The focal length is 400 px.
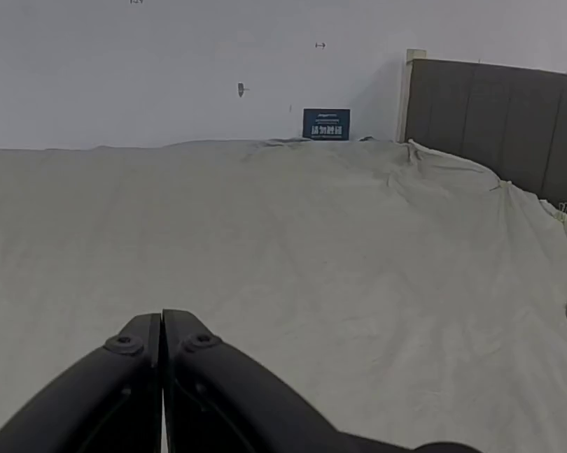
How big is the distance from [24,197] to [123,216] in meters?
0.23

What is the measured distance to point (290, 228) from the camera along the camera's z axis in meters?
0.68

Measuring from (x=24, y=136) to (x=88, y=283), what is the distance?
90.1 cm

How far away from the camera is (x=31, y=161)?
0.87 meters

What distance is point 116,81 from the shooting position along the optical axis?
108.4 cm

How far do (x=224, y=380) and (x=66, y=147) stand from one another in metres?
1.27

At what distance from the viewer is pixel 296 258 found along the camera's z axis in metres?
0.60

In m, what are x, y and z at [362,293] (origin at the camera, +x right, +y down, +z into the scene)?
(0.107, 0.090, 0.531)

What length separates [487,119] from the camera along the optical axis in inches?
37.42

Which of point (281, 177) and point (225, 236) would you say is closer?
point (225, 236)

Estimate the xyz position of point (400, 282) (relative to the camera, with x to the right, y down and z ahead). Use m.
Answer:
(0.166, 0.081, 0.560)

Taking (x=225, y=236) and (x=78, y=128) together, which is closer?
(x=225, y=236)

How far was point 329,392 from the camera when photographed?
37.5 centimetres

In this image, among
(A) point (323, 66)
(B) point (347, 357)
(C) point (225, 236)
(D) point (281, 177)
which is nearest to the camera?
(B) point (347, 357)

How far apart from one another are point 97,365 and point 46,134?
1266 mm

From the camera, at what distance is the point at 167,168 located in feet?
3.06

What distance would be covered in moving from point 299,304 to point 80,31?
3.429ft

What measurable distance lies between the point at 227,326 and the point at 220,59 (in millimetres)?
963

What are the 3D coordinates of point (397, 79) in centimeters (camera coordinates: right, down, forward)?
(43.7, -50.9, 137.2)

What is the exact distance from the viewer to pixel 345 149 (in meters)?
1.19

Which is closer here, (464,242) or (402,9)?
(464,242)

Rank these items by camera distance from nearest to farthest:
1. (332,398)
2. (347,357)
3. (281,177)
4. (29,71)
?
(332,398) → (347,357) → (281,177) → (29,71)

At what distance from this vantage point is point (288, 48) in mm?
1211
